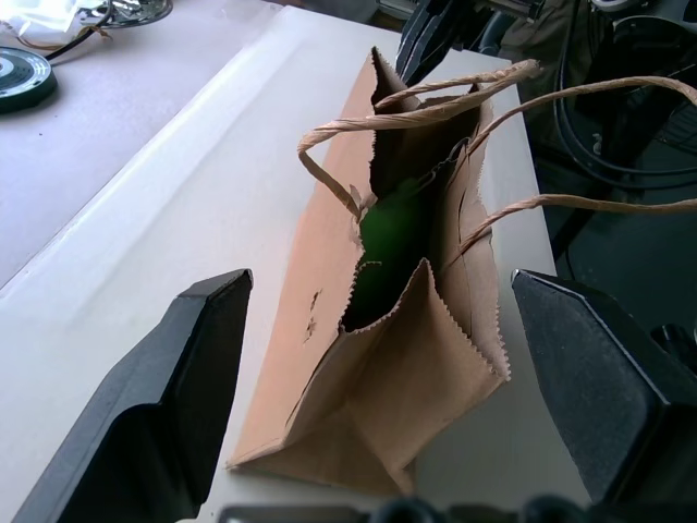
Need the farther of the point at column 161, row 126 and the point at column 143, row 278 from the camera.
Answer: point at column 161, row 126
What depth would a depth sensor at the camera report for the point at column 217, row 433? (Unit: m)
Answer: 0.076
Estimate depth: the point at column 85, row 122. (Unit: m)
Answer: 0.386
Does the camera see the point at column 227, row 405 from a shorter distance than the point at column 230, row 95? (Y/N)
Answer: Y
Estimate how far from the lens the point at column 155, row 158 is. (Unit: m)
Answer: 0.355
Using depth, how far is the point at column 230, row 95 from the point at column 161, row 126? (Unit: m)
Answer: 0.081
